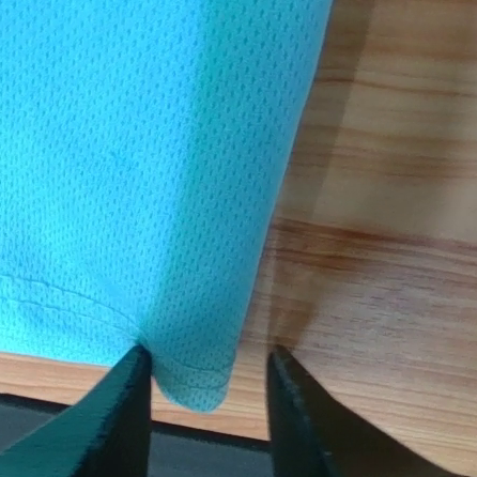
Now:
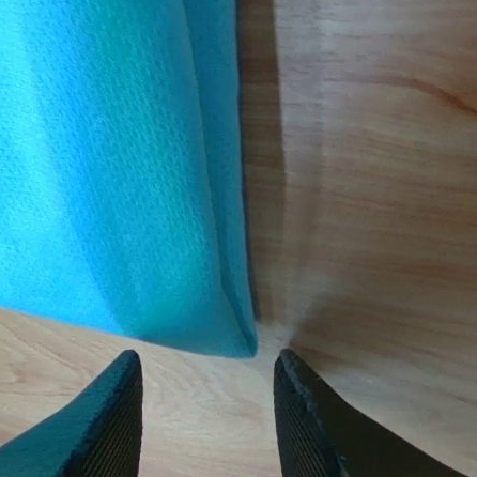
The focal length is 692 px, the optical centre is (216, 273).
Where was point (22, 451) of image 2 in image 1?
on the gripper
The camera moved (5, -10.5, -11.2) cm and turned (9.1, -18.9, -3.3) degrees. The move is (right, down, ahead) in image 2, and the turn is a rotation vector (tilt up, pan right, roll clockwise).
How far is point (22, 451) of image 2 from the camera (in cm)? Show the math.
Match in image 1: it moves with the camera, so can't triangulate
Estimated depth ~ 8.9 cm
